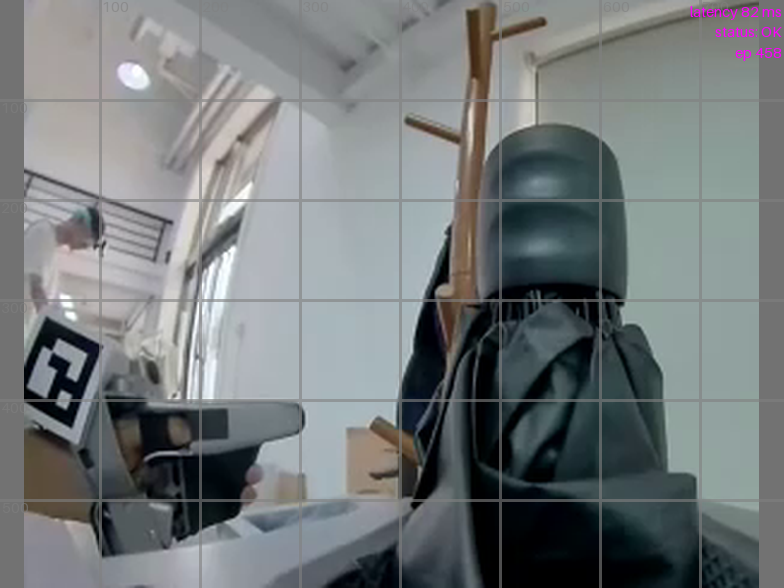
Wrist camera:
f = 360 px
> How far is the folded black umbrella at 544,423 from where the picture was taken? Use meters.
Roughly 0.074 metres from the viewpoint.
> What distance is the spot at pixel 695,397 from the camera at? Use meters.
It's about 0.737 metres away.
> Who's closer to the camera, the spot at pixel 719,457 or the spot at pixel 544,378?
The closer one is the spot at pixel 544,378.
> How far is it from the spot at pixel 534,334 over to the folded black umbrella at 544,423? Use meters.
~0.022 metres
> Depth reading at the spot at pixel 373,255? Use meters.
The spot at pixel 373,255 sits about 1.741 metres away.
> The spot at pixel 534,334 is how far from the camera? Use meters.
That's 0.082 metres.
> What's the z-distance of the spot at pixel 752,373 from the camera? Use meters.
I'd estimate 0.624 metres.
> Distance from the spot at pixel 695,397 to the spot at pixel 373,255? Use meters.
My estimate is 1.428 metres.
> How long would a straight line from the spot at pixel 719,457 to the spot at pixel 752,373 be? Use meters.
About 0.262 metres apart.
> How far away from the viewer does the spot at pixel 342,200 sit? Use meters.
Somewhere near 2.113 metres.
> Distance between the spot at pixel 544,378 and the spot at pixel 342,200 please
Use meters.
Straight line: 2.129 metres.
